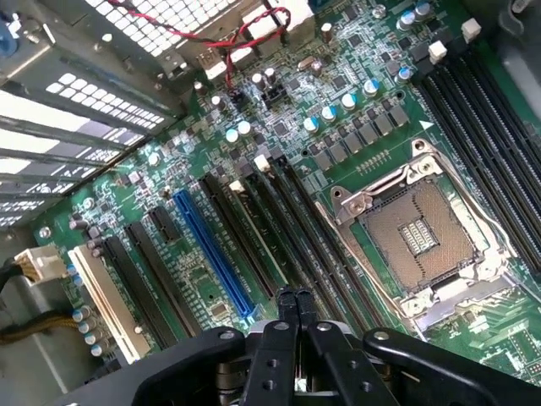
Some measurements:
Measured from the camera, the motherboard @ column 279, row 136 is 212 millimeters away.
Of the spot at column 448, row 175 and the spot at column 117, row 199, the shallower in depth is the spot at column 448, row 175.
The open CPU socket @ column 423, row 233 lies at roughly 201 millimeters from the camera.
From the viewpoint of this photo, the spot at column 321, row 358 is 92 millimeters away.
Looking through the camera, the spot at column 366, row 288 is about 207 millimeters away.
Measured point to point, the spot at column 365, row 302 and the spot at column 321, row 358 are 121 millimeters apart.
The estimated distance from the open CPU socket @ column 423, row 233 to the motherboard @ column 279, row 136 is 106 millimeters.
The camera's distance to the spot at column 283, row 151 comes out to 212 millimeters.
